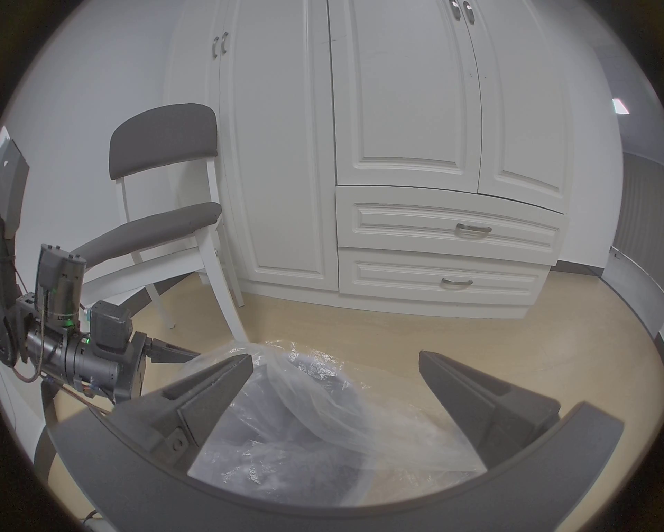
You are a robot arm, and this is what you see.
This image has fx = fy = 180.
Operator: What's the distance to the spot at (325, 322) from the camera position? Reply in plain English.
Robot: Looks like 24.8 in.
Operator: Roughly how far is the spot at (360, 250) from the spot at (233, 237) in the actual scene? Reply in plain English.
Robot: Around 19.7 in.
Operator: Quick one: the spot at (428, 397) nearer the lens than the spot at (360, 250)? Return a boolean.
Robot: True
